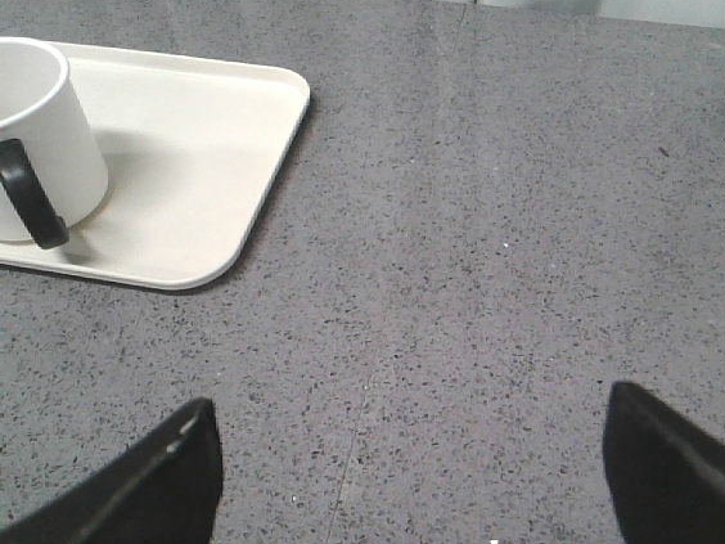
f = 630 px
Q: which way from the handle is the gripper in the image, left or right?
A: right
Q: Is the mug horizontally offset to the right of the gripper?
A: no
